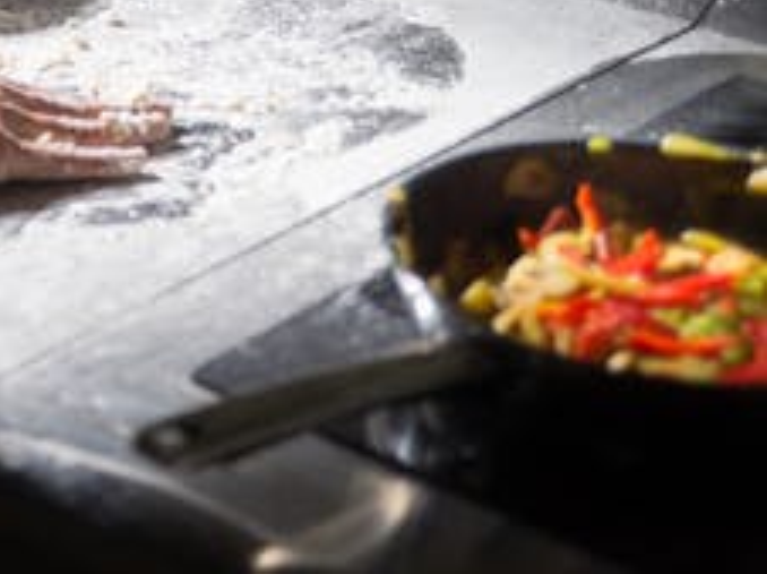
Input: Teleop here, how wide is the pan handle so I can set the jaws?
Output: ~0.03 meters
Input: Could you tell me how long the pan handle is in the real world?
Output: ~0.20 meters
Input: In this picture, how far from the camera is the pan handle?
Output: ~2.02 meters
